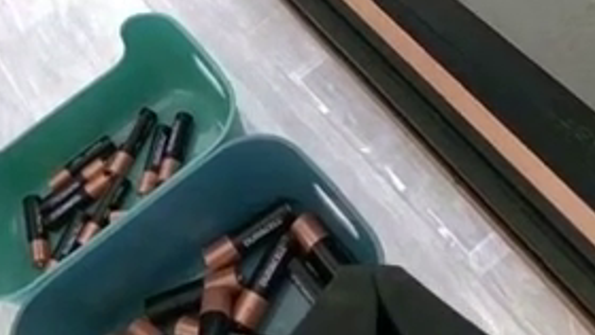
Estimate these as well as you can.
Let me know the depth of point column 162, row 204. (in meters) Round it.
0.32 meters.
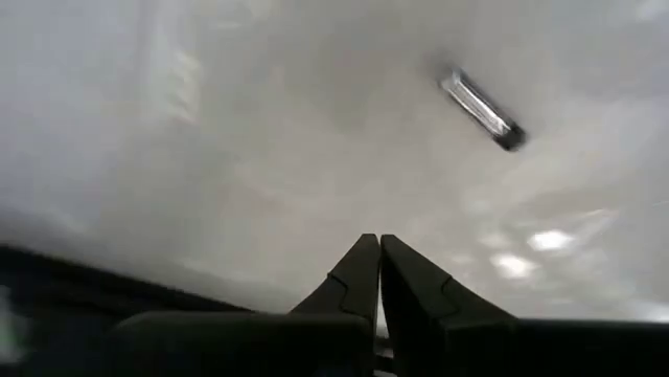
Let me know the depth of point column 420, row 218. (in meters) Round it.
0.16 meters.
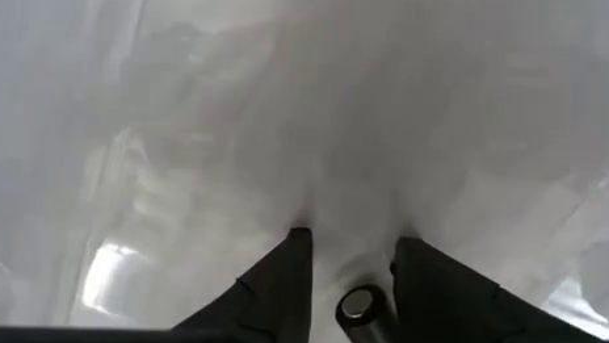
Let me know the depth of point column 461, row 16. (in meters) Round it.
0.07 meters.
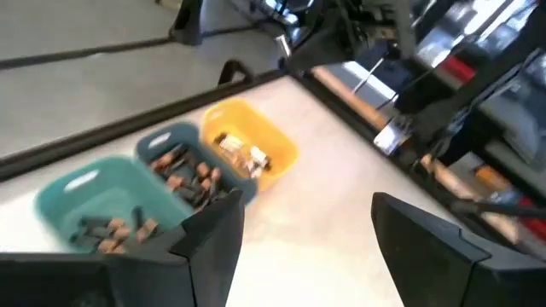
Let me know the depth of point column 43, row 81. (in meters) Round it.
1.42 meters.
